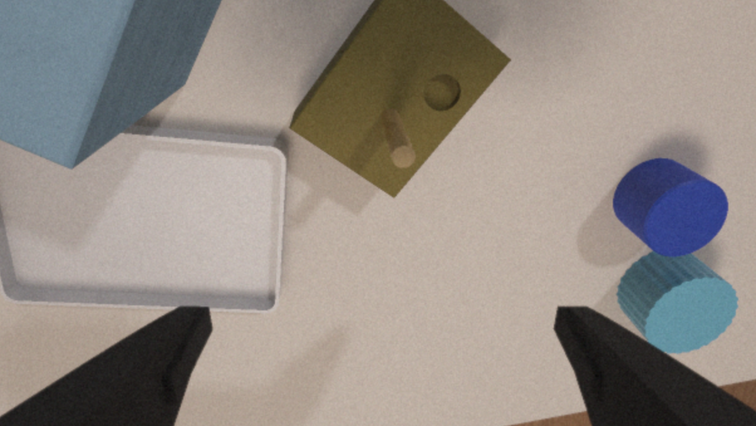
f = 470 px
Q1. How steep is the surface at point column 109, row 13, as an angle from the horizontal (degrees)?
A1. roughly 0°

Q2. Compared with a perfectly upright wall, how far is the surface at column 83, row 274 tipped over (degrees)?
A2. roughly 90°

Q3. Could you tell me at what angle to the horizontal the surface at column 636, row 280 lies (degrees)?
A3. roughly 89°

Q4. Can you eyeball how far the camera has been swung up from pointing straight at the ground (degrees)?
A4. roughly 29°

